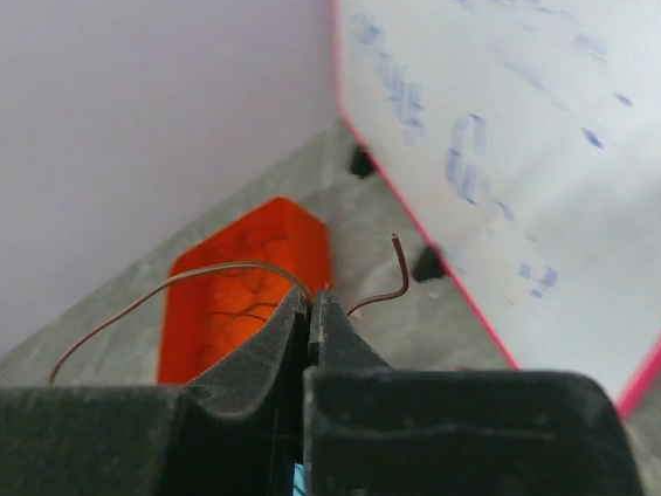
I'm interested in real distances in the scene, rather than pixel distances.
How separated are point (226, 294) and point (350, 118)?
0.793 feet

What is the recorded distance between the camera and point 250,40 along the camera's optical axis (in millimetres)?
519

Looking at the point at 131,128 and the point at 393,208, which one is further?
the point at 131,128

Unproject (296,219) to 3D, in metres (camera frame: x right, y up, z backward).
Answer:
(-0.033, 0.028, -0.490)

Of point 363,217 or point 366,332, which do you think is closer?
point 366,332

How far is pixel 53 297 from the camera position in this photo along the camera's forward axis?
2.710ft

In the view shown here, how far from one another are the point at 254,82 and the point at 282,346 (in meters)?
0.51

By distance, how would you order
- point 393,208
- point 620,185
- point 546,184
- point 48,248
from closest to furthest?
point 620,185, point 546,184, point 393,208, point 48,248

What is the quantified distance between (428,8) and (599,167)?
0.528ft

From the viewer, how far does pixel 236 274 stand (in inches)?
23.25

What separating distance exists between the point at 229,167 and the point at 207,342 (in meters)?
0.22

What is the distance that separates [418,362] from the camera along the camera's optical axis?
0.40m

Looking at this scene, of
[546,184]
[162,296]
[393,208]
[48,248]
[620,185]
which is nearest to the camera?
[620,185]

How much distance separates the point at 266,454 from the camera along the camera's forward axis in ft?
0.17

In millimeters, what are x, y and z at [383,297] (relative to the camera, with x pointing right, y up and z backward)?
(46, -44, -449)

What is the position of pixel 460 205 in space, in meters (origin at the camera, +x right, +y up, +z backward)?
(0.087, 0.029, -0.338)

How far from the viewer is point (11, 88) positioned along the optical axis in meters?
0.53

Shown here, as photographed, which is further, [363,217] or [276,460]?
[363,217]

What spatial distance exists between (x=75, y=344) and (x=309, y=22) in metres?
0.57

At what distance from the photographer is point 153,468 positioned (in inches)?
1.21

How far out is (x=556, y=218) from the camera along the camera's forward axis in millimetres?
244

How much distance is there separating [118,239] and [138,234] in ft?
0.10

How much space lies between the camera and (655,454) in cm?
28.3
